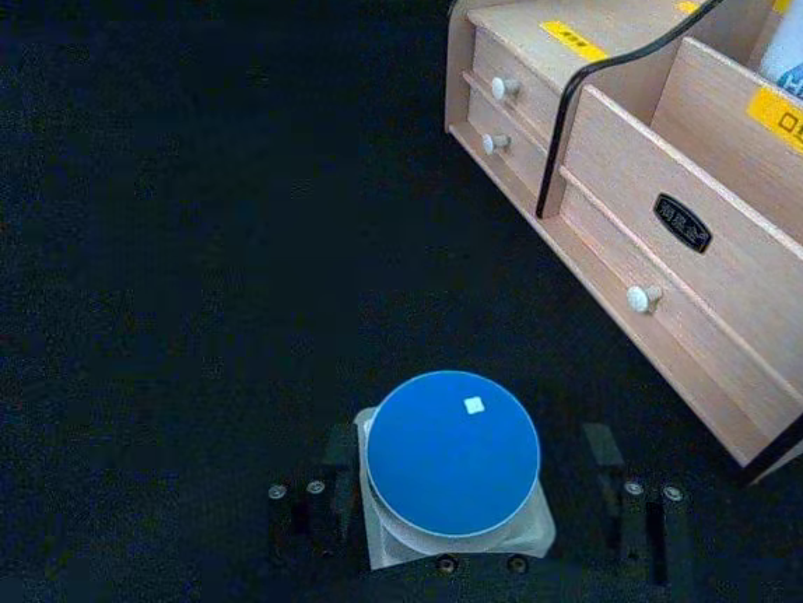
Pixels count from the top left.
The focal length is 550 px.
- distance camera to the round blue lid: 6.7 inches.
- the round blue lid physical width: 2.1 inches.
